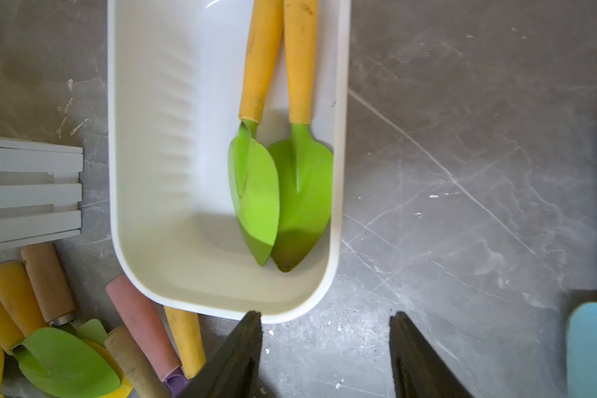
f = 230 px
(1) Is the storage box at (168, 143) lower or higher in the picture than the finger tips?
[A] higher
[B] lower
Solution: A
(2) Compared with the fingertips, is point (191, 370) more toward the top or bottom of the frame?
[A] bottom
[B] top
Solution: A
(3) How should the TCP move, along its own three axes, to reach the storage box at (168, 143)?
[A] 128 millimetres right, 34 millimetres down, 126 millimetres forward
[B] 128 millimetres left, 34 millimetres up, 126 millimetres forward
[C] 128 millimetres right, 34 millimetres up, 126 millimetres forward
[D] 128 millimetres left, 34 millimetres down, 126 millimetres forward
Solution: B
